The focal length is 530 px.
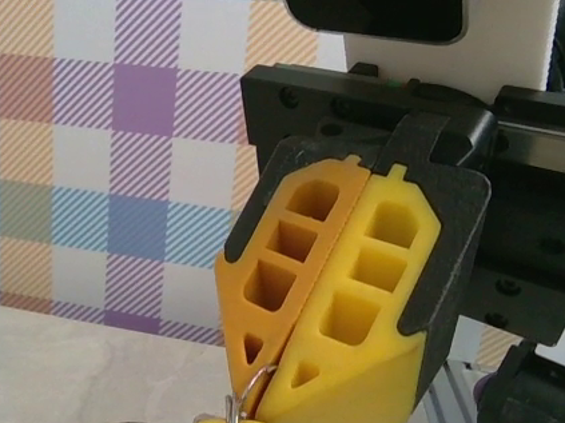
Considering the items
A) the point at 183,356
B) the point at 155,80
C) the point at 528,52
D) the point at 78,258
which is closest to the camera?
the point at 528,52

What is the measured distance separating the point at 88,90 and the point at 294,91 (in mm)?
630

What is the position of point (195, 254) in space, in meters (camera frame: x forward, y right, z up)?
(0.728, -0.122, -0.060)

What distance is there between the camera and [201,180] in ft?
2.330

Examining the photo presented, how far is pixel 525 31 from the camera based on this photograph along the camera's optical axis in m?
0.128

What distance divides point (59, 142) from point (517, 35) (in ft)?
2.289

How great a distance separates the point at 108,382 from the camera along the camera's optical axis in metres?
0.534

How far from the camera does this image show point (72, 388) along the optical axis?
511 millimetres

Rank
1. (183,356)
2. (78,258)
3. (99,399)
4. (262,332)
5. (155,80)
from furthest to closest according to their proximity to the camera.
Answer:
(78,258) → (155,80) → (183,356) → (99,399) → (262,332)

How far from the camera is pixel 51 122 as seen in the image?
716 millimetres

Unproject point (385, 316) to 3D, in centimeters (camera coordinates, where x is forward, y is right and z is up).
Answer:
(10.6, 2.0, -2.1)

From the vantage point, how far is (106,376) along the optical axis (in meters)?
0.545

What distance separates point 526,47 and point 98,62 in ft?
2.167

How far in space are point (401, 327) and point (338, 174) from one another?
4.0 cm

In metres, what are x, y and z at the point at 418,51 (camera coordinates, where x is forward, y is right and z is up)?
(0.147, 0.036, 0.042)

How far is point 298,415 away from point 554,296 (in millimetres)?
83

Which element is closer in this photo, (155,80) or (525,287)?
(525,287)

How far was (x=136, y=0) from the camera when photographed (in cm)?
67.8

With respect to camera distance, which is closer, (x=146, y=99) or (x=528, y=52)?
(x=528, y=52)

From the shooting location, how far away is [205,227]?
0.721 meters

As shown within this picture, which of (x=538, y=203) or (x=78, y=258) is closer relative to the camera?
(x=538, y=203)

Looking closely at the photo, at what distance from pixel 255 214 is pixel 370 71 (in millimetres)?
59

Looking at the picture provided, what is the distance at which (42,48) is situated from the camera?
70.0 cm
